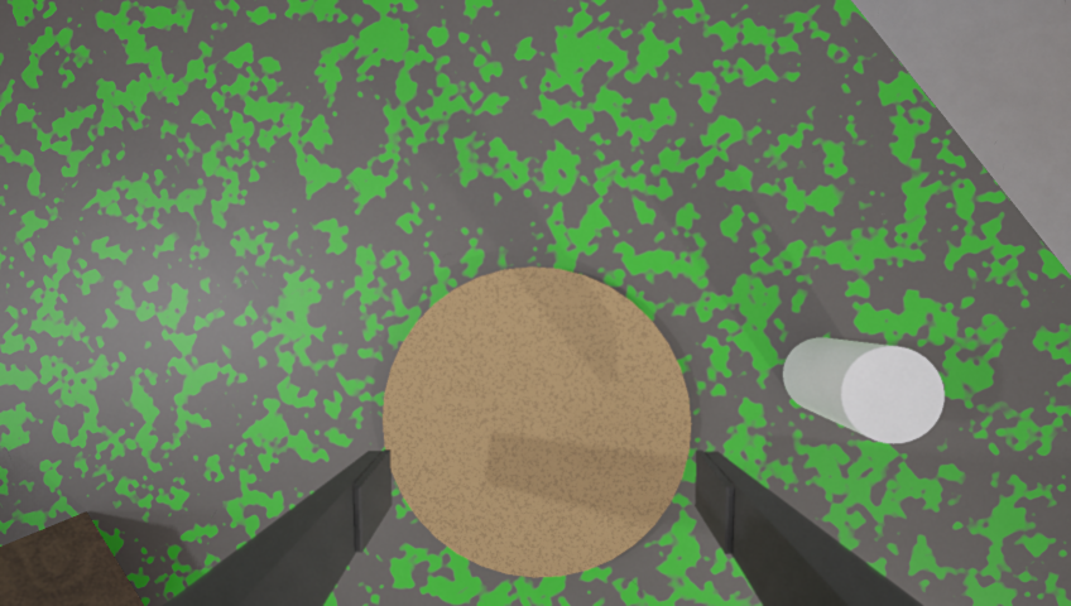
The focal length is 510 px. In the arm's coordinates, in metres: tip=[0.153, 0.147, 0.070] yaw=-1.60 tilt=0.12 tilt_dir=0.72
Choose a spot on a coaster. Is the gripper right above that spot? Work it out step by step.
Coaster: pixel (537, 422)
Where the gripper would land: (548, 452)
Error right in the image ≈ -0.003 m
Error up in the image ≈ 0.009 m
Image right, in the arm's axes = (cos(yaw), sin(yaw)) = (cos(-1.60), sin(-1.60)) = (-0.029, -1.000)
Image up, in the arm's axes = (-sin(yaw), cos(yaw)) = (1.000, -0.029)
Move = error right × image right + error up × image up = -0.003 × (-0.029, -1.000) + 0.009 × (1.000, -0.029) = (0.009, 0.003) m
Goal = tip + move = (0.153, 0.147) + (0.009, 0.003) = (0.162, 0.150) m
Distance to move = √(0.009² + 0.003²) = 0.009 m
Lined up (within 0.02 m)? 0.009 < 0.02, so yes
